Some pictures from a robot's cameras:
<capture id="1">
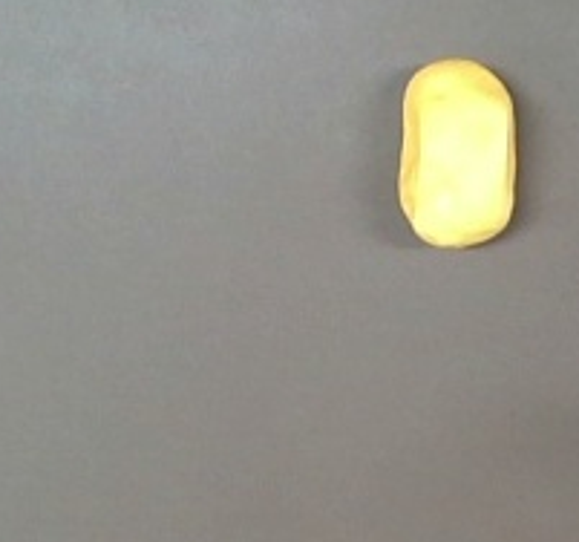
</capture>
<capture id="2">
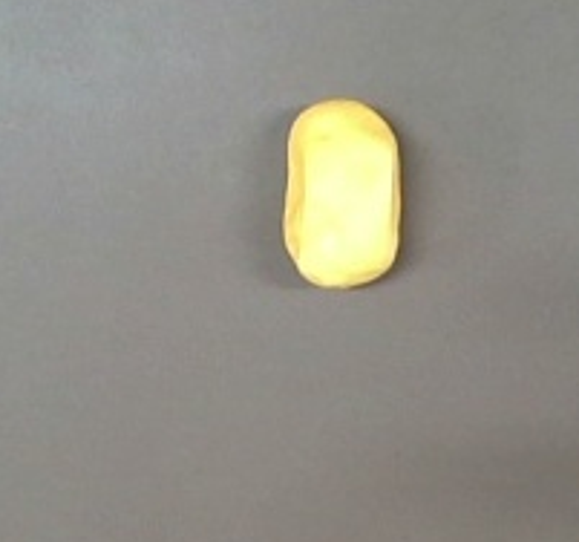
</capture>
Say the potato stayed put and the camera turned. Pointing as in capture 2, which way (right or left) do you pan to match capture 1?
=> left
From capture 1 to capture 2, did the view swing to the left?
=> no
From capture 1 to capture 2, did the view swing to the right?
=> yes
